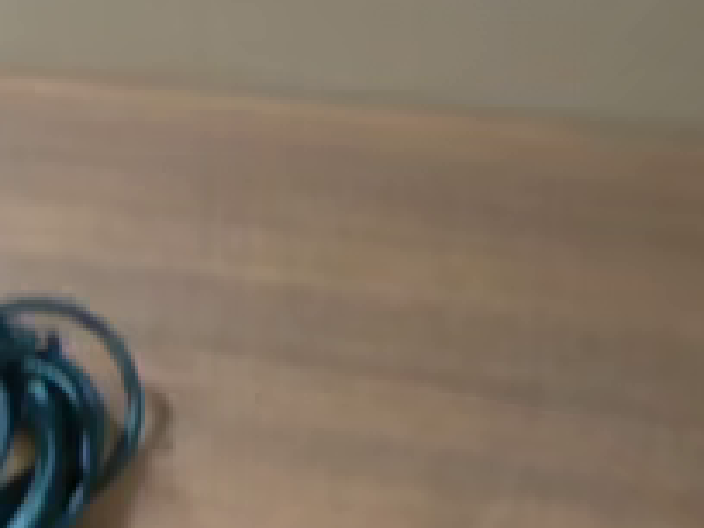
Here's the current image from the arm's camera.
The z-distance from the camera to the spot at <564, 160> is 593mm.
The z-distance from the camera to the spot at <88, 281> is 502mm.
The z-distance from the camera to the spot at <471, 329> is 474mm.
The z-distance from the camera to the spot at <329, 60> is 639mm.
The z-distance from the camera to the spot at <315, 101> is 648mm.
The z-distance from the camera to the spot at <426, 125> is 623mm.
